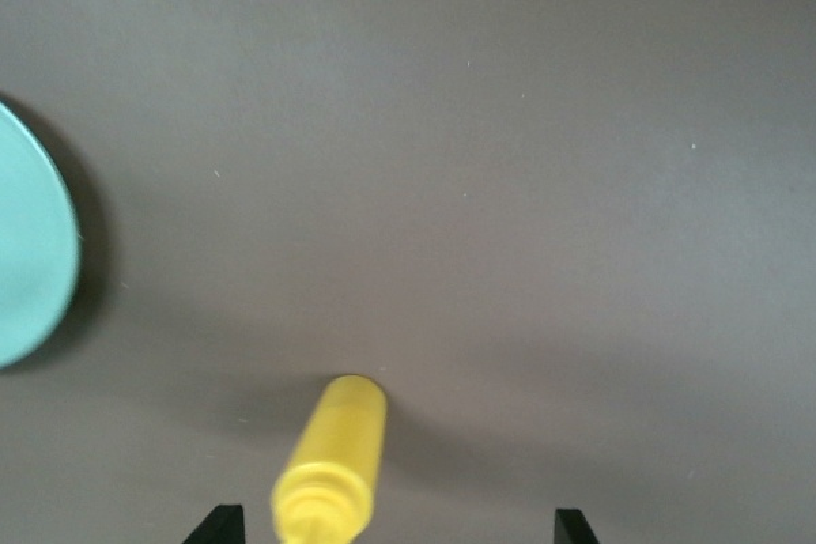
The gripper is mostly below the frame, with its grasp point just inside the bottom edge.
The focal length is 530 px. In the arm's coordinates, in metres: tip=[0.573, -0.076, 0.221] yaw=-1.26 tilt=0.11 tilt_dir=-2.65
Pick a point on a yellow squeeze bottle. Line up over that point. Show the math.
Yellow squeeze bottle: pixel (324, 488)
Spot straight below the gripper: (413, 342)
Gap right in the picture ≈ -0.041 m
Gap up in the picture ≈ -0.034 m
Picture right, in the arm's axes = (cos(yaw), sin(yaw)) = (cos(-1.26), sin(-1.26)) = (0.306, -0.952)
Picture up, in the arm's axes = (-sin(yaw), cos(yaw)) = (0.952, 0.306)
Move = gap right · picture right + gap up · picture up = -0.041 · (0.306, -0.952) + (-0.034) · (0.952, 0.306) = (-0.045, 0.029) m
Goal = tip + move = (0.573, -0.076) + (-0.045, 0.029) = (0.528, -0.047) m
Length of the move = √((-0.045)² + 0.029²) = 0.054 m
Lined up before the move (within 0.02 m)? 0.054 ≥ 0.02, so no
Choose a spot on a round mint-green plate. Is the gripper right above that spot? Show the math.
Round mint-green plate: pixel (37, 214)
Spot straight below the gripper: (413, 342)
Gap right in the picture ≈ -0.248 m
Gap up in the picture ≈ 0.094 m
Picture right, in the arm's axes = (cos(yaw), sin(yaw)) = (cos(-1.26), sin(-1.26)) = (0.306, -0.952)
Picture up, in the arm's axes = (-sin(yaw), cos(yaw)) = (0.952, 0.306)
Move = gap right · picture right + gap up · picture up = -0.248 · (0.306, -0.952) + 0.094 · (0.952, 0.306) = (0.014, 0.265) m
Goal = tip + move = (0.573, -0.076) + (0.014, 0.265) = (0.587, 0.189) m
Length of the move = √(0.014² + 0.265²) = 0.265 m
Lined up (within 0.02 m)? 0.265 ≥ 0.02, so no
